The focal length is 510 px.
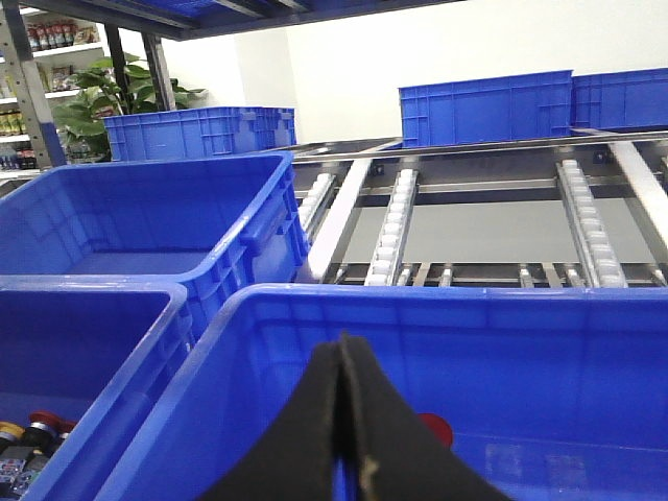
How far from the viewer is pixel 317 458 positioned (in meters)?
0.070

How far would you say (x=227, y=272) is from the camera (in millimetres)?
540

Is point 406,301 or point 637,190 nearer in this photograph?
point 406,301

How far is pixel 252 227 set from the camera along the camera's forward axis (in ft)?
1.955

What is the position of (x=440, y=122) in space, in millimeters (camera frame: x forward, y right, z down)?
(1424, 305, -320)

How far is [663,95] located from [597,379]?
1.518 metres

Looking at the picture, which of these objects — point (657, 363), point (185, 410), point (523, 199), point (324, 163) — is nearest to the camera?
point (185, 410)

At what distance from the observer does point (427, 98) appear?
1.415 metres

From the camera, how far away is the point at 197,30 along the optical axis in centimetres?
215.2

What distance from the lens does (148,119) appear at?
5.335 ft

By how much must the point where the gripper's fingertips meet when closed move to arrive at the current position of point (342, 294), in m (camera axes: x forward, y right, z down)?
(0.312, 0.007, 0.015)

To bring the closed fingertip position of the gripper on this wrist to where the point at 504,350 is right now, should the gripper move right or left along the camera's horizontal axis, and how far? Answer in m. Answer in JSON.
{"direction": "right", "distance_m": 0.137}

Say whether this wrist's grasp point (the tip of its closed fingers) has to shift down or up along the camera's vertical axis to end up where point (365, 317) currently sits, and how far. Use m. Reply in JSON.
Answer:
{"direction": "down", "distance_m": 0.035}

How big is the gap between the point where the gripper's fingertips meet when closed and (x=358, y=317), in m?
0.320

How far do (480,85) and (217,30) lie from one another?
4.051 ft

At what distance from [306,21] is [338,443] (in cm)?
213.1

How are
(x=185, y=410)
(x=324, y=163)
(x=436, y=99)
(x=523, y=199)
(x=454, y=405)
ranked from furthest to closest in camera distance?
(x=436, y=99) → (x=324, y=163) → (x=523, y=199) → (x=454, y=405) → (x=185, y=410)

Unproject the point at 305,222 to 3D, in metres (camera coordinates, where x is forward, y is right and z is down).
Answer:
(0.933, -0.046, -0.028)

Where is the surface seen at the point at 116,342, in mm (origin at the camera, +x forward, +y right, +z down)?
(532, -220, 107)

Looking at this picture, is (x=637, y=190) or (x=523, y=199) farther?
(x=523, y=199)

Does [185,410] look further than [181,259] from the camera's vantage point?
No

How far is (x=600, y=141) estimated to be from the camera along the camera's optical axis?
1000mm

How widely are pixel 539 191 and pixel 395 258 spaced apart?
0.434 m

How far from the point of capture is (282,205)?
0.694m

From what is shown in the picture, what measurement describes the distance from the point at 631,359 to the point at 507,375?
92 millimetres

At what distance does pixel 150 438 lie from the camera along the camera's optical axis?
0.329 meters

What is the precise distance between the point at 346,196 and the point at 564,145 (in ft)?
1.443
